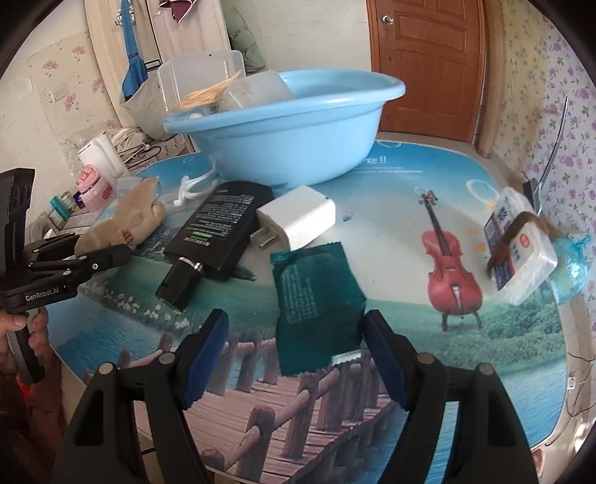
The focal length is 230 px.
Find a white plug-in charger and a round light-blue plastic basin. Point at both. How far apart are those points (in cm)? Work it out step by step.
White plug-in charger: pixel (297, 217), depth: about 14.8 cm
Round light-blue plastic basin: pixel (311, 138), depth: about 15.1 cm
Gap in the image plane: about 6.1 cm
Depth gap = 15.1 - 14.8 = 0.3 cm
Straight-line distance = sqrt(gap in the image plane^2 + depth gap^2) = sqrt(6.1^2 + 0.3^2) = 6.1 cm
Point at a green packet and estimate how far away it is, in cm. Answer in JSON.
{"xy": [309, 286], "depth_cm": 12.3}
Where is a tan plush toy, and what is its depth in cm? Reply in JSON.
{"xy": [137, 217], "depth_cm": 17.1}
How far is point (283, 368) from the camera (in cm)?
11.0
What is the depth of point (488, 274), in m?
0.12
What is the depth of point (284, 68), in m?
1.15
